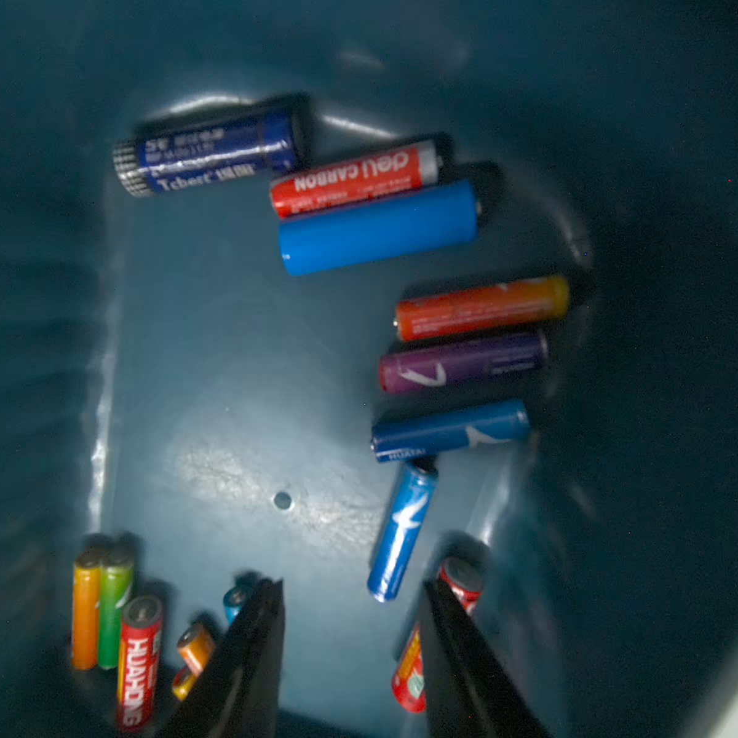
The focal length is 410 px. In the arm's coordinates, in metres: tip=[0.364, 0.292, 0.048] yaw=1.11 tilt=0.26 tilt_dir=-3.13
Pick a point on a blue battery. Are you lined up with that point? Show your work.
Blue battery: at (401, 529)
Spot straight below the gripper: (358, 510)
Offset right in the image ≈ 0.014 m
Offset up in the image ≈ -0.001 m
Image right, in the arm's axes = (cos(yaw), sin(yaw)) = (cos(1.11), sin(1.11)) = (0.445, 0.896)
Image up, in the arm's axes = (-sin(yaw), cos(yaw)) = (-0.896, 0.445)
Move = offset right × image right + offset up × image up = 0.014 × (0.445, 0.896) + (-0.001) × (-0.896, 0.445) = (0.007, 0.012) m
Goal = tip + move = (0.364, 0.292) + (0.007, 0.012) = (0.371, 0.304) m
Distance to move = √(0.007² + 0.012²) = 0.014 m
Lined up (within 0.02 m)? 0.014 < 0.02, so yes
